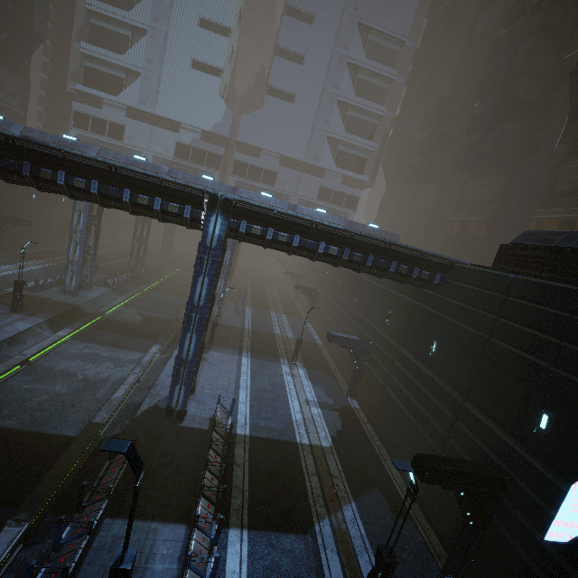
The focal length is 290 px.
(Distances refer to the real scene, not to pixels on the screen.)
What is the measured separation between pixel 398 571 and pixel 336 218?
2561cm

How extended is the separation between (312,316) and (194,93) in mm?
41095

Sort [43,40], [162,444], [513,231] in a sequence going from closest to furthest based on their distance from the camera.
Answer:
[162,444], [513,231], [43,40]

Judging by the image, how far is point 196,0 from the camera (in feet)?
146

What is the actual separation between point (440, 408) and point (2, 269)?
41.1 meters

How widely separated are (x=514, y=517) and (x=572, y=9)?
43962 millimetres

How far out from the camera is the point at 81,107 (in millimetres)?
45719

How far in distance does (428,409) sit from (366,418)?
6643mm

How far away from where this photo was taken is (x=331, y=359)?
1168 inches

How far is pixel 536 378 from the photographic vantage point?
33.8 feet

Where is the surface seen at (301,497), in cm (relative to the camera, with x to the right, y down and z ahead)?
(55, 939, 1304)

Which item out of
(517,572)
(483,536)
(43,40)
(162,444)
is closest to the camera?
(517,572)

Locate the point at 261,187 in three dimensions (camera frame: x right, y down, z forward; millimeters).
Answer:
(-4938, -18215, 51812)

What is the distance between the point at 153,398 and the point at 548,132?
42.1m

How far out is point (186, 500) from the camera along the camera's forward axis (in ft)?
37.8

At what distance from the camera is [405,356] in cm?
1791

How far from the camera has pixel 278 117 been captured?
4953 cm

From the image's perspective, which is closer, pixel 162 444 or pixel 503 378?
pixel 503 378

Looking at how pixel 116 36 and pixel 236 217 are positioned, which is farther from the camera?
pixel 116 36

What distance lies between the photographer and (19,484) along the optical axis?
37.8 feet

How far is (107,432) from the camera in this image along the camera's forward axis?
49.1 ft

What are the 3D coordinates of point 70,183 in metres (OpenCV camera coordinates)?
(-9.55, -4.61, 12.66)

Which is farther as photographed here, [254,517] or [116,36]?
[116,36]
